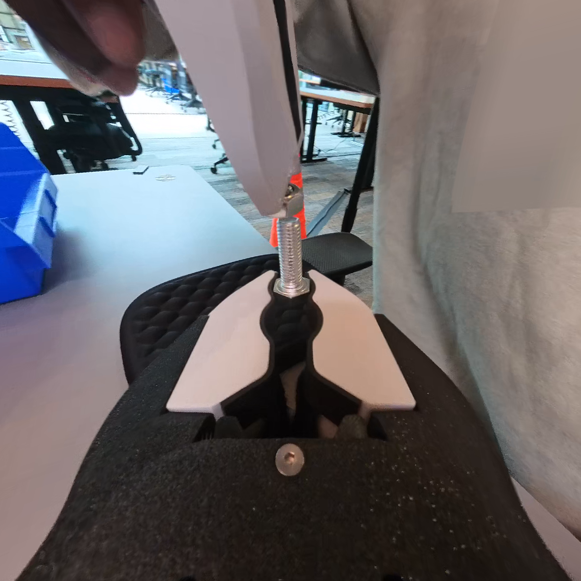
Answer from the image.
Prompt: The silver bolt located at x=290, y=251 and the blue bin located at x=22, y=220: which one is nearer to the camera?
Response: the silver bolt

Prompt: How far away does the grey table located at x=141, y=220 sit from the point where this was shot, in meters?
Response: approx. 0.343 meters

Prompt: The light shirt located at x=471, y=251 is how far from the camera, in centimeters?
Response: approx. 15.3 centimeters

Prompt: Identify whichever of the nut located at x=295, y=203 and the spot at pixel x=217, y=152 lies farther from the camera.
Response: the spot at pixel x=217, y=152

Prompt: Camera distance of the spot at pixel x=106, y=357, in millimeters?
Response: approx. 183 millimeters

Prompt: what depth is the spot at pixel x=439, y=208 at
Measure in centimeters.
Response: approx. 18.1 centimeters

